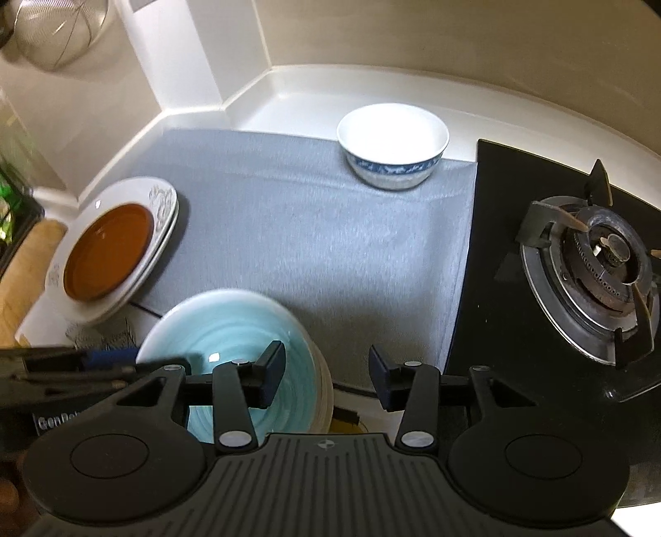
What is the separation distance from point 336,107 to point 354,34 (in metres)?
0.130

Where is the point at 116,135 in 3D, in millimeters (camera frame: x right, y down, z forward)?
(-342, -232, 374)

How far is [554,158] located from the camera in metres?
0.328

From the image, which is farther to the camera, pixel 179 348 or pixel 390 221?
pixel 390 221

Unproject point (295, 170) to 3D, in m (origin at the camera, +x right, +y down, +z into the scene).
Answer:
(-0.038, -0.131, 0.355)

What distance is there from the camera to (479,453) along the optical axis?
50mm

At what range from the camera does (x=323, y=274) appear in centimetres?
27.4

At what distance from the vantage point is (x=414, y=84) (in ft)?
1.290

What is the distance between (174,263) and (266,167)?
162 mm

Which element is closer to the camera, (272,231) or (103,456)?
(103,456)

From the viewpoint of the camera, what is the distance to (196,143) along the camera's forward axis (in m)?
0.415

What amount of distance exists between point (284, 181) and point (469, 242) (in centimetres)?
21.7

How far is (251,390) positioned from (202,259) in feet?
0.805

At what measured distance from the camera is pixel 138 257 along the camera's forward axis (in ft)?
0.952

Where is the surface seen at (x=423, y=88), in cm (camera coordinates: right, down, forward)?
(14.7, -29.2, 39.3)

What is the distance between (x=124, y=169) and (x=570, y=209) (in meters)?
0.631

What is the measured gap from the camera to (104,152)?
365 mm

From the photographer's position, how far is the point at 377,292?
0.839ft

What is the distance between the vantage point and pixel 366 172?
29.1cm

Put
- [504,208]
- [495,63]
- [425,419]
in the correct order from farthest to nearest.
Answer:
1. [495,63]
2. [504,208]
3. [425,419]

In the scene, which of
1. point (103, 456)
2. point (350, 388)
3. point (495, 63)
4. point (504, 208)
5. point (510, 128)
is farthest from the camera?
point (510, 128)

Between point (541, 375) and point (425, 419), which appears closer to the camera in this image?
point (425, 419)
